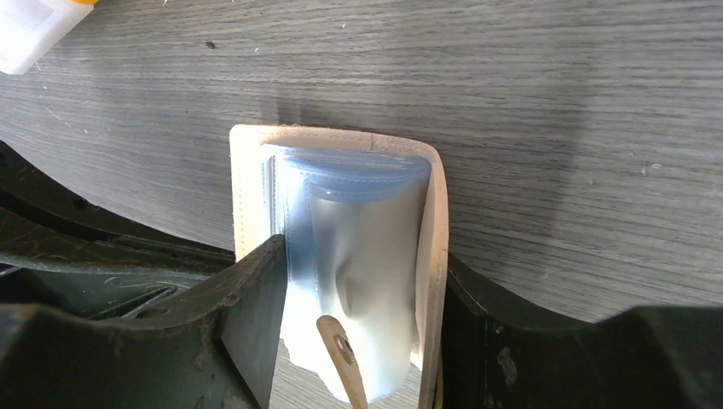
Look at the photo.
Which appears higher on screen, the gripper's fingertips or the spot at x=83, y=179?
the spot at x=83, y=179
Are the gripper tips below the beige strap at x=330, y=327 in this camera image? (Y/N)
N
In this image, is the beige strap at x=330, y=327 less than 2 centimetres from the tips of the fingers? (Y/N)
N
